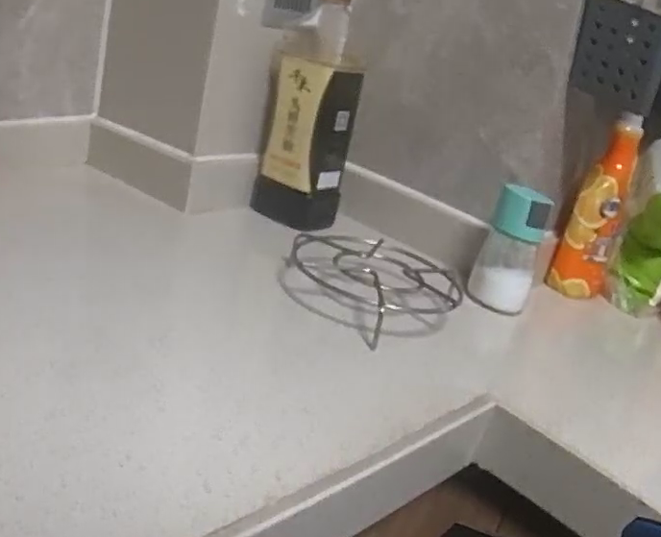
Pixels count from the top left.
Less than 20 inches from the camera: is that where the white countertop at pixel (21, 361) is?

yes

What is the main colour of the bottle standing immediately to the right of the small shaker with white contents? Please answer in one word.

Orange

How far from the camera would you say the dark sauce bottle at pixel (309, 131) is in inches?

28.4 inches

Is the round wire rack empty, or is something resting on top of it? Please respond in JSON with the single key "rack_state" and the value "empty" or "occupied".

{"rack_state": "empty"}

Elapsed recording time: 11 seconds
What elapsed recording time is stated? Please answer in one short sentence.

The stated elapsed recording time is 11 seconds.

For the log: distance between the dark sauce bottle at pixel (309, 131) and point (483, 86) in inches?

7.4 inches

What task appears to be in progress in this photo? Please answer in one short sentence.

No particular task is clearly in progress, as the kitchen items are simply standing on the counter.

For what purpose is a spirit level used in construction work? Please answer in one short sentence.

A spirit level is used to check whether a surface is horizontal or vertical.

